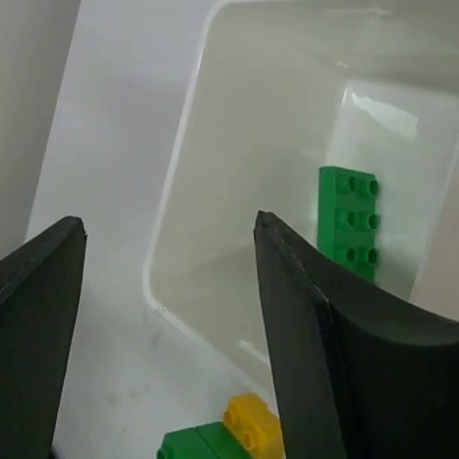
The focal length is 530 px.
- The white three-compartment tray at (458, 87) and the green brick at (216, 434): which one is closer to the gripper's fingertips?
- the white three-compartment tray
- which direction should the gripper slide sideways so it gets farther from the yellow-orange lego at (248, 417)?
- left
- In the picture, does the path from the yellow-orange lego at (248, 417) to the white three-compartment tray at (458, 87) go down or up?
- up
